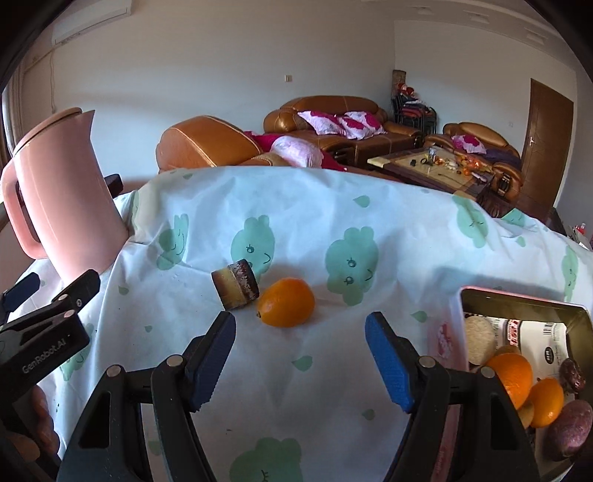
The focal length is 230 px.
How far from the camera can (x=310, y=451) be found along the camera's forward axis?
0.092 meters

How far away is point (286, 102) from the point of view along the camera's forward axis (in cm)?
224.1

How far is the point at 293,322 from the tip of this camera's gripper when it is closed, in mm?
26

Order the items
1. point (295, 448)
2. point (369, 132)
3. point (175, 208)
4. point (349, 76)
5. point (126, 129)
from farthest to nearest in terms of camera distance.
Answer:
point (349, 76) > point (369, 132) > point (126, 129) > point (175, 208) > point (295, 448)

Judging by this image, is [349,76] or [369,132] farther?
[349,76]

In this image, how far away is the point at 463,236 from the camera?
6.32 inches

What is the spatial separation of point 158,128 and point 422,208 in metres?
2.254

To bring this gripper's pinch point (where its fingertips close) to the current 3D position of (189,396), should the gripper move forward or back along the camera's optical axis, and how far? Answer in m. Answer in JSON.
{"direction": "back", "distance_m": 0.072}

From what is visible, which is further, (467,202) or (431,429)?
(467,202)

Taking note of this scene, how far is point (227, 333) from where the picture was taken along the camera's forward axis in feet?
0.333

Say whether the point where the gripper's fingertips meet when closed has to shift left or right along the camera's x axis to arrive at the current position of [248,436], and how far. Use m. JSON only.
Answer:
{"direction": "left", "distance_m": 0.031}

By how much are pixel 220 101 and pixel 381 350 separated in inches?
96.63

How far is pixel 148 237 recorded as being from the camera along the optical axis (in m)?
0.236

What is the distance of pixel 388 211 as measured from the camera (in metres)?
0.181

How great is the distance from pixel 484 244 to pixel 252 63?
2629 mm

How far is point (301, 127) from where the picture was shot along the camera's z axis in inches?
80.60

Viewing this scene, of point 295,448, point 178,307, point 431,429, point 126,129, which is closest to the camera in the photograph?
point 431,429

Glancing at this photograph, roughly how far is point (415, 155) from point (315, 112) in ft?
3.694

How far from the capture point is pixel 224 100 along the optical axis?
1.806 metres

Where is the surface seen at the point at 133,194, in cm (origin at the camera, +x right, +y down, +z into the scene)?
(-24.3, -9.0, 26.2)

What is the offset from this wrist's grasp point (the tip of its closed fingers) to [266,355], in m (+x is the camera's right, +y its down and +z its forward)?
(-0.023, 0.032, 0.015)

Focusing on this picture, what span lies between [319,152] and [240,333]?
1262mm

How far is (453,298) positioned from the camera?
0.392ft

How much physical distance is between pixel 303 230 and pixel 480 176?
6.411 ft

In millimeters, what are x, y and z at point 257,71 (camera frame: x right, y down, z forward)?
(-447, -1954, 1807)

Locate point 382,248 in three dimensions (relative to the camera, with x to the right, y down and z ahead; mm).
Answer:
(68, -6, 177)
